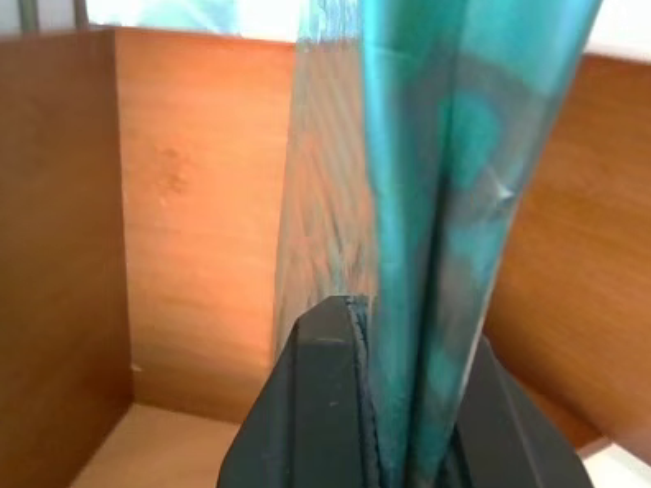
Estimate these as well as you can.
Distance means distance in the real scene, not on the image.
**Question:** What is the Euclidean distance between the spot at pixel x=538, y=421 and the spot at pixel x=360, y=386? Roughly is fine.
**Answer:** 2 cm.

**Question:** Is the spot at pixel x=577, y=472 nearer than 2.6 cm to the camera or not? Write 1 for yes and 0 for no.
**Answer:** 0

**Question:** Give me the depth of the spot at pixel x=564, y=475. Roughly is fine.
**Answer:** 6 cm.

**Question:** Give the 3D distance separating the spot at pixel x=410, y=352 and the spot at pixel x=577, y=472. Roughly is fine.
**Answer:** 2 cm.

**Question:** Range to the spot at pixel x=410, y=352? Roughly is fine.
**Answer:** 6 cm.

